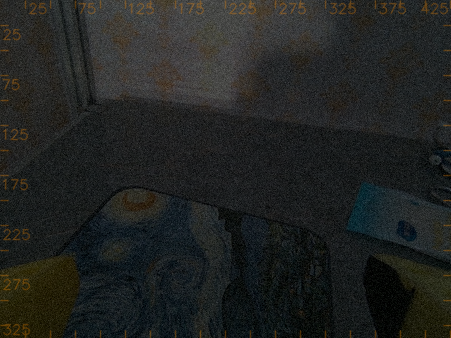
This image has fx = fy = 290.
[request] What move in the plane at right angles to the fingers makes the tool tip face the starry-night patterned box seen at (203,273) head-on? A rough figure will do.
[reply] Left: 0.01 m and down: 0.03 m
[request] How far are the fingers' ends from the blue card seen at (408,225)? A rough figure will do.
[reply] 0.25 m
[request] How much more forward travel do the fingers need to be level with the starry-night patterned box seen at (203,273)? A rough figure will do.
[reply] 0.03 m
